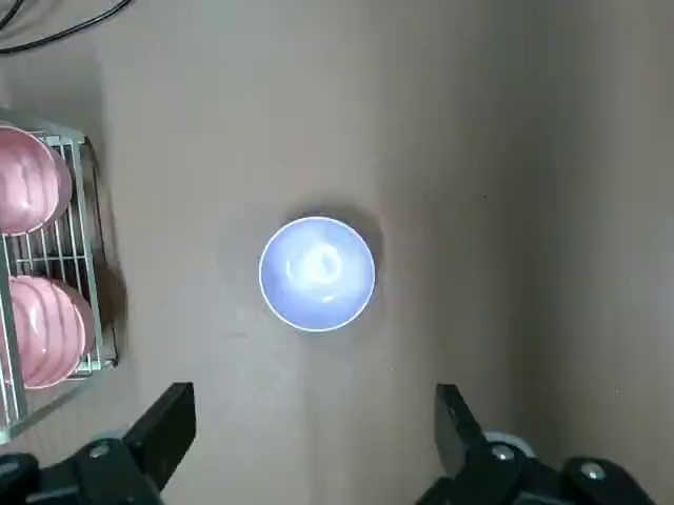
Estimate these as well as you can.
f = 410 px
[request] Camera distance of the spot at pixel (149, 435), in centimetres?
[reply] The z-distance from the camera to the spot at pixel (149, 435) is 10.8 cm.
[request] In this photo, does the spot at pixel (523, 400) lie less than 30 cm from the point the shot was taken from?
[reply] no
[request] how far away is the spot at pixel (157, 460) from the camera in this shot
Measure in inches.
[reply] The depth of the spot at pixel (157, 460) is 4.4 in.
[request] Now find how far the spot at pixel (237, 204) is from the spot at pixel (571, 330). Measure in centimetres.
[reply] The vector from the spot at pixel (571, 330) to the spot at pixel (237, 204) has a length of 46.6 cm.
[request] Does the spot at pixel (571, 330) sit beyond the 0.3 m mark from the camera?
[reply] yes
